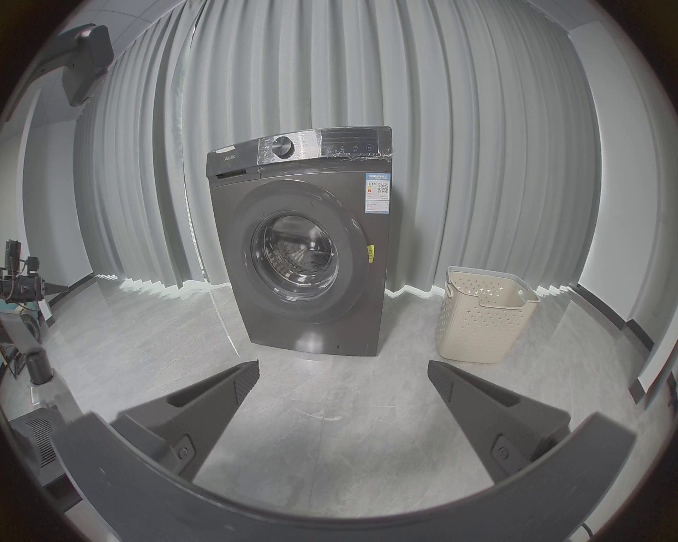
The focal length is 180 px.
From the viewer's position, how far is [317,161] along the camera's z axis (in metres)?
0.446

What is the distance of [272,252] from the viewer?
0.644 metres

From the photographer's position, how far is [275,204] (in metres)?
0.520

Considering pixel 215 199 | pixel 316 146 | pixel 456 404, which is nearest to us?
pixel 456 404

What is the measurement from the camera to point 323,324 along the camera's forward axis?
0.684m

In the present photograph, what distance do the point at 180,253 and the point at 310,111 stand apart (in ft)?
4.467

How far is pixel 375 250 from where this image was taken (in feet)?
1.768

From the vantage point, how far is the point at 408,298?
1160 millimetres

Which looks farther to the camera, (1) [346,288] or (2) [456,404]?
(1) [346,288]

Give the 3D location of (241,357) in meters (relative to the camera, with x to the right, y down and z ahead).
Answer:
(-0.453, 0.403, 0.740)

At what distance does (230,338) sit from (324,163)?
36.55 inches

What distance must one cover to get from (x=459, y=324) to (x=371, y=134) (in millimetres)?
707

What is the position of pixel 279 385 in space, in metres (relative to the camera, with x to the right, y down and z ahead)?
(-0.236, 0.450, 0.624)

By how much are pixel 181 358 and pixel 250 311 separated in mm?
503

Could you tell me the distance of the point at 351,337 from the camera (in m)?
0.696

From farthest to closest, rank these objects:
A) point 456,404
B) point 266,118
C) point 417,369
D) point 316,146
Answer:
point 266,118 > point 417,369 > point 316,146 > point 456,404

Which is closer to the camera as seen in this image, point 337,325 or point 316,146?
point 316,146

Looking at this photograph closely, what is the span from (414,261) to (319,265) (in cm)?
72.1

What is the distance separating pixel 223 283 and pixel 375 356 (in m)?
1.280

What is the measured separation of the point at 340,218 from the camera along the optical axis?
0.519 meters

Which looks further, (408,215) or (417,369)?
(408,215)

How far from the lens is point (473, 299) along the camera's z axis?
0.554 meters

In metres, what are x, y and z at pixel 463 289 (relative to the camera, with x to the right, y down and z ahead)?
(0.595, 0.088, 0.775)
